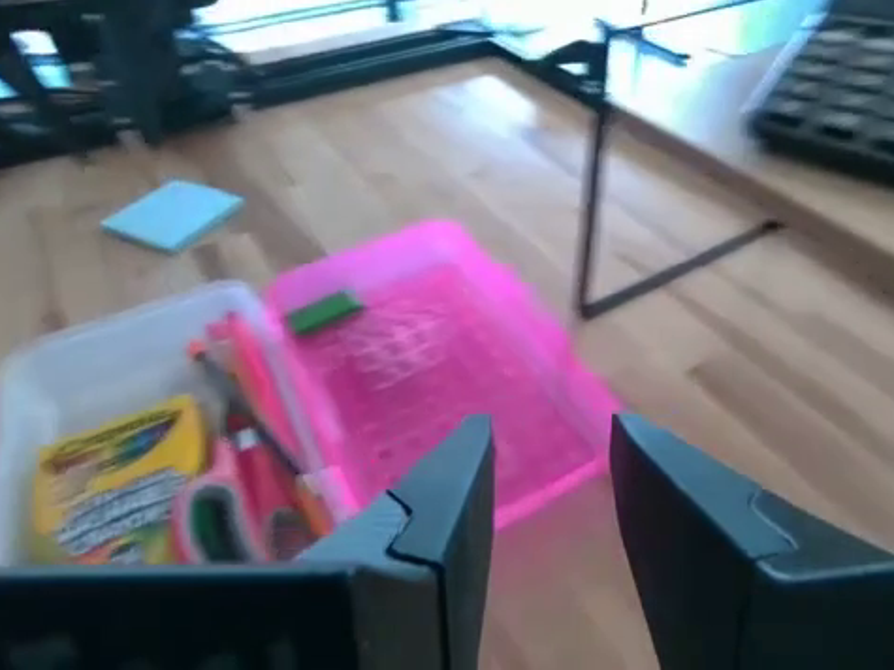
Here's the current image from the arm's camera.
depth reading for the tiny green eraser: 39.3 cm
sideways offset of the tiny green eraser from fingertips: 12.7 cm left
